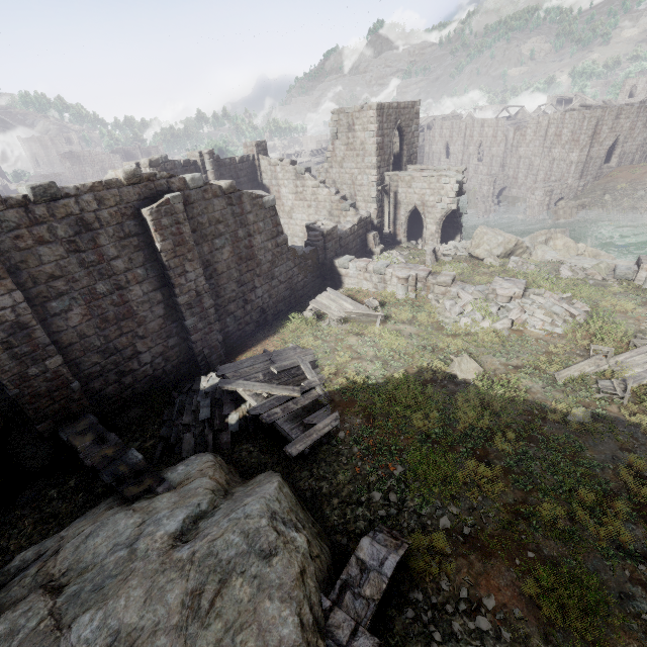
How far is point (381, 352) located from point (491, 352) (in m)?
4.00

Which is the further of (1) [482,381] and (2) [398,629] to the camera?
(1) [482,381]

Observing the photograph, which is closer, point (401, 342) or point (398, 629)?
point (398, 629)

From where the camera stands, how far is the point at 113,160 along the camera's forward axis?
71.5 meters

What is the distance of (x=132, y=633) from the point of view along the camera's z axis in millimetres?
4680

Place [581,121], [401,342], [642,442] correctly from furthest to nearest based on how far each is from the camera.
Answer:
1. [581,121]
2. [401,342]
3. [642,442]

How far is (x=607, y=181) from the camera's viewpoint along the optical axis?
37.9 metres

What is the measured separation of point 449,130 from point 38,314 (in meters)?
63.0

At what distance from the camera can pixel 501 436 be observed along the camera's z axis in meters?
8.56

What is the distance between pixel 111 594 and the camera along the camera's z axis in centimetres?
516

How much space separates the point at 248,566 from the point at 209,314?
9.29 meters

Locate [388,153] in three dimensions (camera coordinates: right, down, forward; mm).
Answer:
(5023, -13123, 24922)

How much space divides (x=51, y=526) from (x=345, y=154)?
27006 mm

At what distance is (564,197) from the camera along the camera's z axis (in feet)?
126

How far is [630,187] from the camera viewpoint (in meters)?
35.2

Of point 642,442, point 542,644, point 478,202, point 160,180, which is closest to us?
point 542,644

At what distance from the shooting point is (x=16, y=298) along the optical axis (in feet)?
26.2

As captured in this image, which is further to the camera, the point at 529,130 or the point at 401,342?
the point at 529,130

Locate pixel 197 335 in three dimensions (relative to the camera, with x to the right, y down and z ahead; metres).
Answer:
(-4.88, 0.45, 12.55)

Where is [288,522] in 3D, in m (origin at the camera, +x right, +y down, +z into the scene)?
(-0.66, 3.75, 6.11)

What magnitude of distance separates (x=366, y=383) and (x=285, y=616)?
23.7ft

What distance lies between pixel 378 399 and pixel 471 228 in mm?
36432

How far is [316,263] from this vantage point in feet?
60.7
